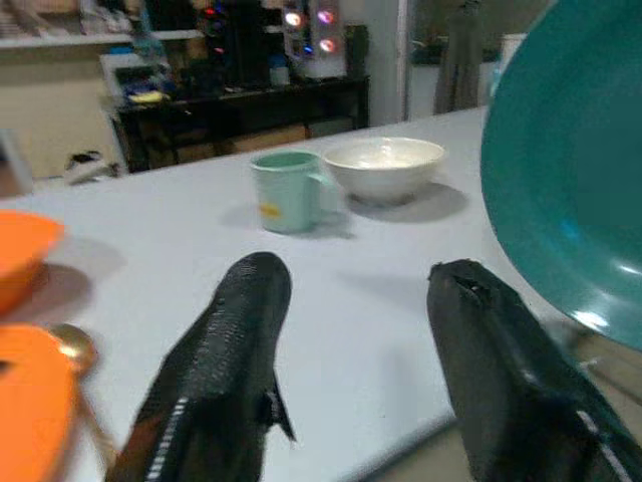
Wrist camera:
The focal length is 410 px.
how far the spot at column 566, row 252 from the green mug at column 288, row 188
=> 27.2 centimeters
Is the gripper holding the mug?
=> No, it isn't.
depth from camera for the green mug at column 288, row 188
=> 44.1 centimeters
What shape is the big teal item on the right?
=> It is round with a smooth, curved edge.
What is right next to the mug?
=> A white bowl
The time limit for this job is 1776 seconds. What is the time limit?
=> 1776 seconds
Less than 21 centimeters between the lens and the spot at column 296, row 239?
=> no
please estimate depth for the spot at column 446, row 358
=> 8.5 centimeters
